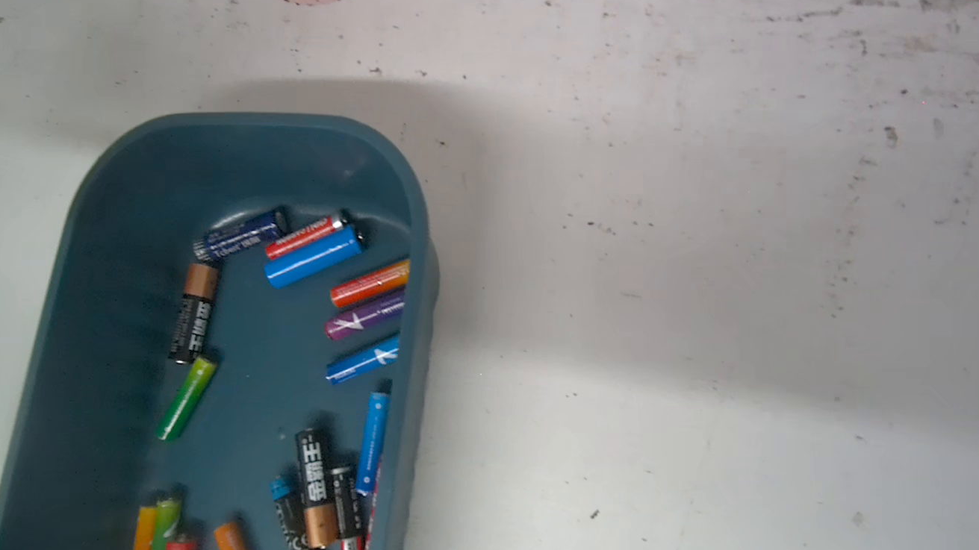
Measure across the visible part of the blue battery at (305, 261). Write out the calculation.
Real size ≈ 5.0 cm
Edge pixels: (267, 278), (359, 237)
Apparent size = sqrt((359 - 267)^2 + (278 - 237)^2) = 101 px
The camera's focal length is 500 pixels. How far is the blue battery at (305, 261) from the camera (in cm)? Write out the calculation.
Depth = focal length * real size / apparent size = 500 * 5.0 / 101 = 24.8 cm
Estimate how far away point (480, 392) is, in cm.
23.2
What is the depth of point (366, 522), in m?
0.230
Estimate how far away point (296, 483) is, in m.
0.241
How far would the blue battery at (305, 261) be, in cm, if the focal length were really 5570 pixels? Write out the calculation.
Depth = focal length * real size / apparent size = 5570 * 5.0 / 101 = 275.7 cm
